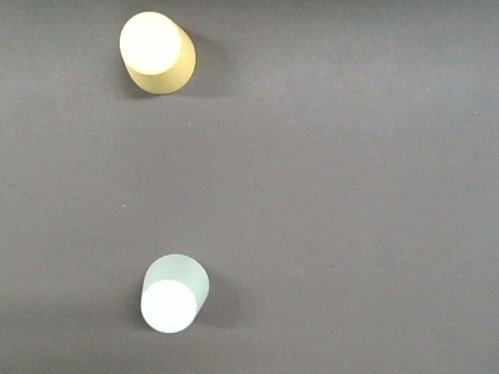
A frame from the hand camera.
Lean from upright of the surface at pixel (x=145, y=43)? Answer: about 88 deg
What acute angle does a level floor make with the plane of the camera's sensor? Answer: about 5 deg
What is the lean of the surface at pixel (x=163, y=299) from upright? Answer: about 88 deg
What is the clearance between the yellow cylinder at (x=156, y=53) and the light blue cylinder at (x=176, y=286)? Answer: about 174 mm
